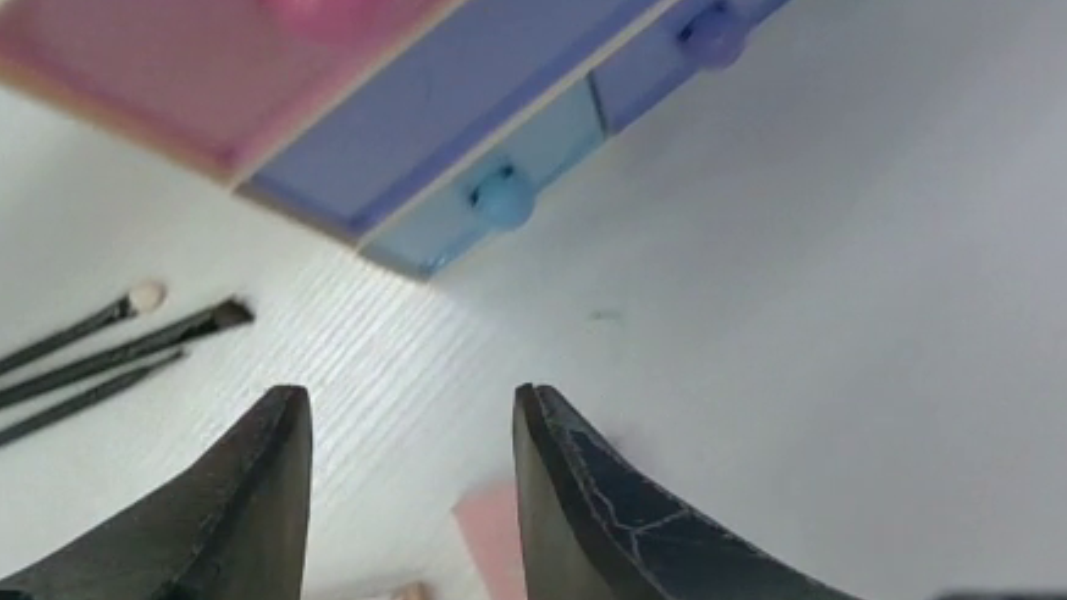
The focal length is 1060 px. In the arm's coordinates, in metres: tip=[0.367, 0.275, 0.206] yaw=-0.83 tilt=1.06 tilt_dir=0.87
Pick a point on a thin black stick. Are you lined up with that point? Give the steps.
Thin black stick: at (118, 384)
Spot straight below the gripper: (552, 431)
Offset right in the image: about -0.153 m
Offset up in the image: about 0.017 m
Image right, in the arm's axes = (cos(yaw), sin(yaw)) = (cos(-0.83), sin(-0.83)) = (0.675, -0.738)
Image up, in the arm's axes = (-sin(yaw), cos(yaw)) = (0.738, 0.675)
Move = offset right * image right + offset up * image up = -0.153 * (0.675, -0.738) + 0.017 * (0.738, 0.675) = (-0.091, 0.124) m
New position = tip + move = (0.367, 0.275) + (-0.091, 0.124) = (0.276, 0.399) m
Distance to move = sqrt((-0.091)^2 + 0.124^2) = 0.154 m
Lined up (within 0.02 m)? 0.154 >= 0.02, so no
